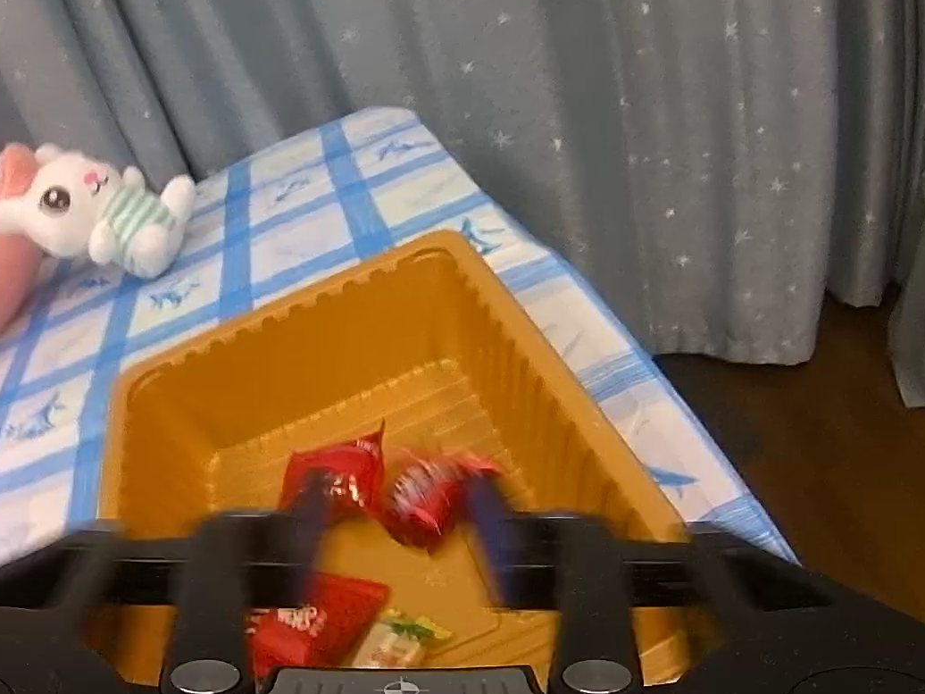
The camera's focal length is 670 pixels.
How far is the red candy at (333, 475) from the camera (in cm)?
31.7
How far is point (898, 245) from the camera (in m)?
1.091
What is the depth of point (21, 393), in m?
0.505
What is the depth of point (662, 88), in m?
0.934
